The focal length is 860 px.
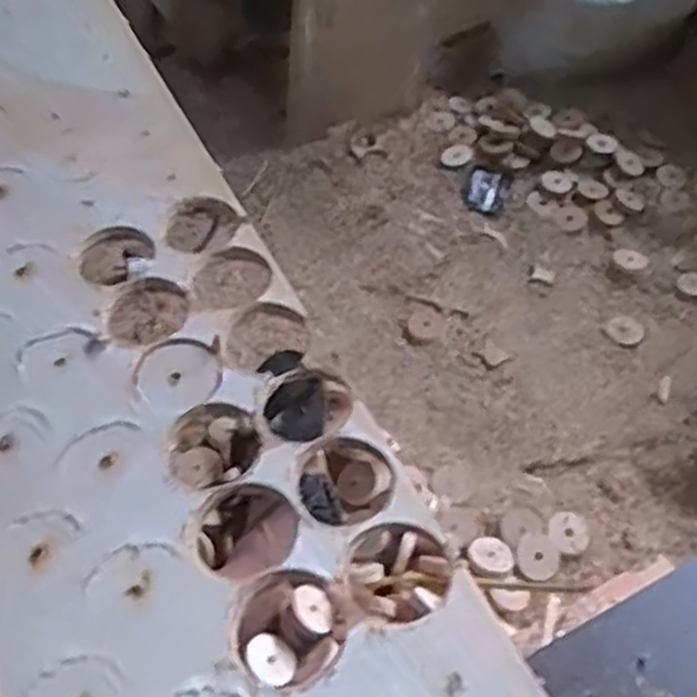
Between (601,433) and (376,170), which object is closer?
(601,433)

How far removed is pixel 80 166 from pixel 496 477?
0.65 meters

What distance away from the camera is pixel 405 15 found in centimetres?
142.2

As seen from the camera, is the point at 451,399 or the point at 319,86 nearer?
the point at 451,399

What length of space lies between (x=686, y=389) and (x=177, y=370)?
0.90 m

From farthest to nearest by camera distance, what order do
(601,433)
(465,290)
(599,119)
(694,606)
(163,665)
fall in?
(599,119), (465,290), (601,433), (694,606), (163,665)

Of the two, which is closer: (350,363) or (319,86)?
(350,363)

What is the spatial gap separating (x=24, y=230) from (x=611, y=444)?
0.81 metres

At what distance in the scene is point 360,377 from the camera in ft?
3.88

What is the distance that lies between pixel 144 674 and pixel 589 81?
5.038 feet

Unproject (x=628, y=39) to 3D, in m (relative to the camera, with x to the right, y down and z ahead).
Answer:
(0.548, -0.605, 1.642)

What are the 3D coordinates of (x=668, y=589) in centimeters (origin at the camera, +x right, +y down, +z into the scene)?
(18.5, 13.9, 50.2)

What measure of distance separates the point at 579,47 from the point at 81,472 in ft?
4.79

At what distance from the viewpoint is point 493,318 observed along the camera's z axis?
1276 mm

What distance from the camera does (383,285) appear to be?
1325mm

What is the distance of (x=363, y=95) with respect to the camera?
152.5 centimetres

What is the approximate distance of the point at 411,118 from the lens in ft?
5.26

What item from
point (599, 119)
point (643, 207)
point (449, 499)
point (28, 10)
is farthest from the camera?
point (599, 119)

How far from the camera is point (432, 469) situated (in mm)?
1081

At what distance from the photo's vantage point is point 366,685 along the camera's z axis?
1.371 ft

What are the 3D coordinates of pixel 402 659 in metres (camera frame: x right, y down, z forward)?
(0.026, 0.150, 0.425)

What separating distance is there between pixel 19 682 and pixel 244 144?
3.964 feet

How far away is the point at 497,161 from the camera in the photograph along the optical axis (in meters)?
1.53
